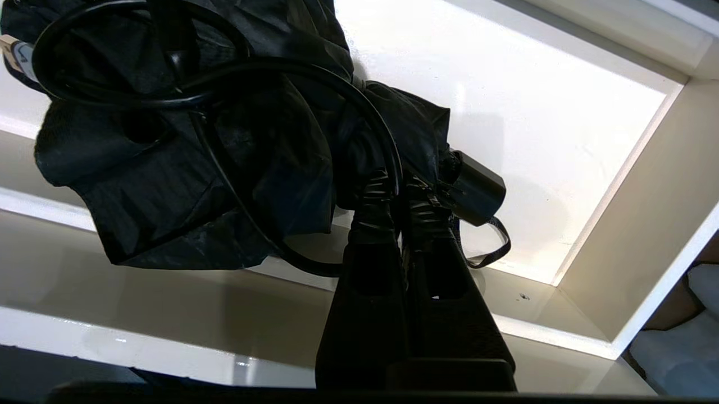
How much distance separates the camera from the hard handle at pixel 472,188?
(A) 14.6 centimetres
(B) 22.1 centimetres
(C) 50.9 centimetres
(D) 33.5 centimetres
B
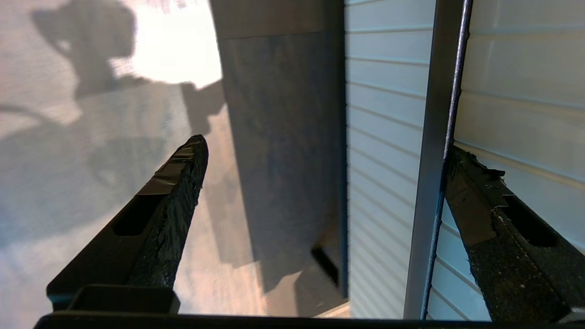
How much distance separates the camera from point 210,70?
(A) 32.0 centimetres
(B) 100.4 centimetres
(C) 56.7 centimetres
A
